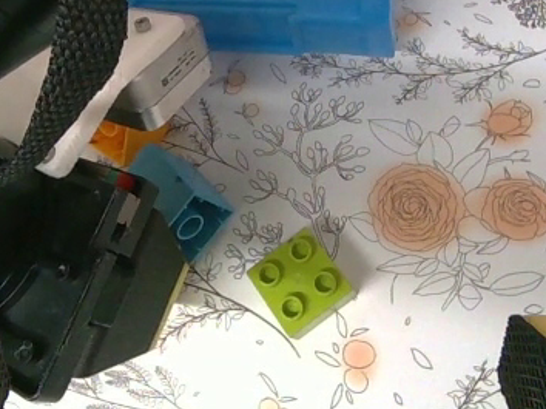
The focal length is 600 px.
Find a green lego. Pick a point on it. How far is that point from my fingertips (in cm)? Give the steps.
Where the fingertips would meet: at (252, 348), depth: about 9.3 cm
Green lego: at (296, 280), depth: about 24.1 cm
Ahead = object depth - fingertip depth = 24.1 - 9.3 = 14.8 cm
Right of the fingertips: about 2.0 cm
Down from the fingertips: about 2.9 cm
Distance = sqrt(ahead^2 + right^2 + down^2) = sqrt(14.8^2 + 2.0^2 + 2.9^2) = 15.2 cm
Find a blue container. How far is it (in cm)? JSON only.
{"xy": [256, 30], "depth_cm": 26.8}
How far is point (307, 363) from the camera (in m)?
0.246
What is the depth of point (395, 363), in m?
0.237
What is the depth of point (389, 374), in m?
0.237
